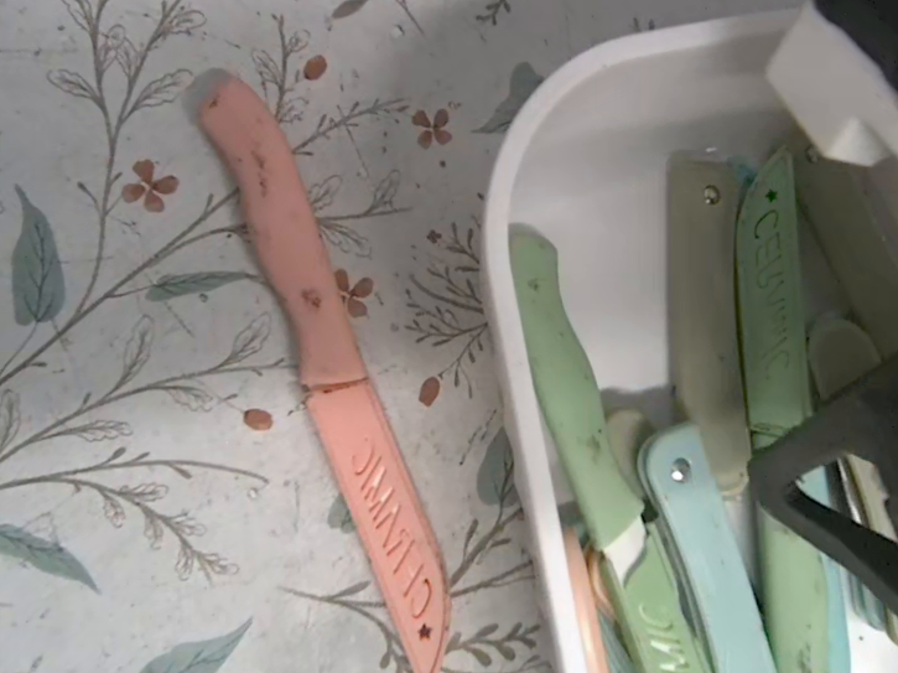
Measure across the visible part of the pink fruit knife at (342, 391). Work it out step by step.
Physical size ≈ 16.6 cm
Opposite edges: (220, 75), (444, 654)
Size in the image = √((444 − 220)² + (654 − 75)²) = 621 px
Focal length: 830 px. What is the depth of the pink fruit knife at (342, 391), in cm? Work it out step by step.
Depth = focal length × physical size ÷ size in the image = 830 × 16.6 ÷ 621 = 22.2 cm
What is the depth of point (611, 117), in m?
0.231
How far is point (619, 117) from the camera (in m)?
0.234
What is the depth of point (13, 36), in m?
0.233
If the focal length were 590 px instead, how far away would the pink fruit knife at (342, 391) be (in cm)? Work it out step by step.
Depth = focal length × physical size ÷ size in the image = 590 × 16.6 ÷ 621 = 15.8 cm
